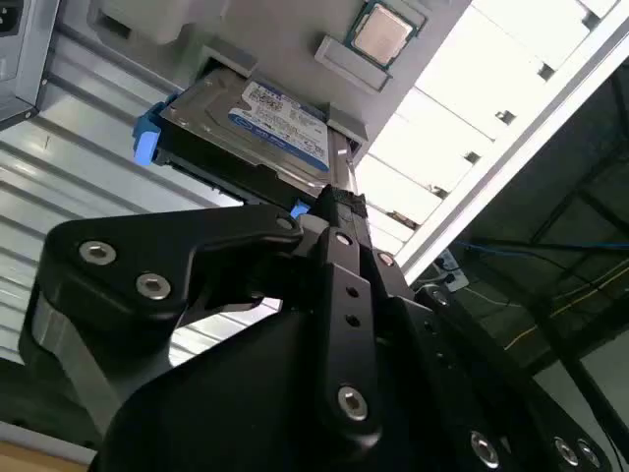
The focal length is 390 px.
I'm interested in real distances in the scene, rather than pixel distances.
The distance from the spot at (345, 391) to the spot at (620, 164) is 143.7 centimetres.
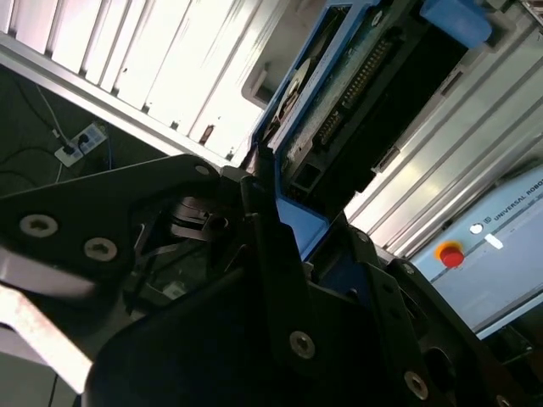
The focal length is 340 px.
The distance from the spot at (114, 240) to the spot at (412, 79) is 9.7 centimetres.
